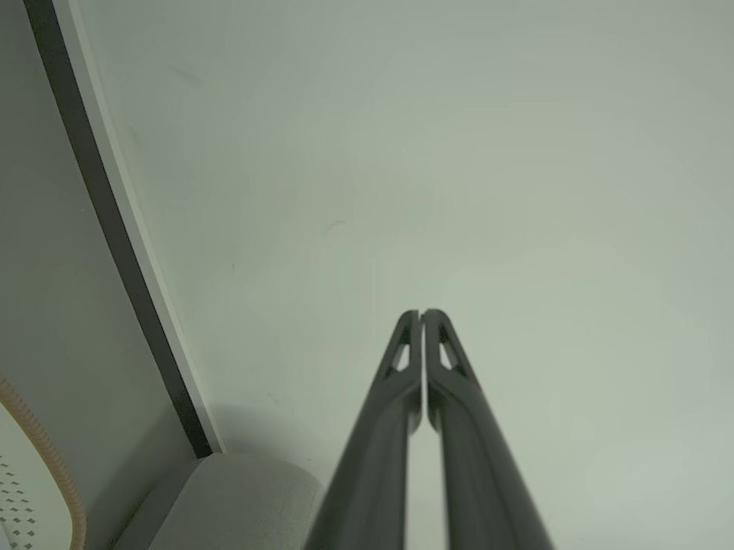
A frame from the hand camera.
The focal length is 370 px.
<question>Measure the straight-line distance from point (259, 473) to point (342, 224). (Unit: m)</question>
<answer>0.471 m</answer>
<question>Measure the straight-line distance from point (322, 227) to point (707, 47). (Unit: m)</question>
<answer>0.575 m</answer>
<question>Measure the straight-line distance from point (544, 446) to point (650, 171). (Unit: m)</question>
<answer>0.587 m</answer>
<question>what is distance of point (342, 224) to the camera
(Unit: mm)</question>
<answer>593 mm</answer>
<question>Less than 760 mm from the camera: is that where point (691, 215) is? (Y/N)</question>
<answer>Y</answer>
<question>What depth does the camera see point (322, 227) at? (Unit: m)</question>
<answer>0.600 m</answer>
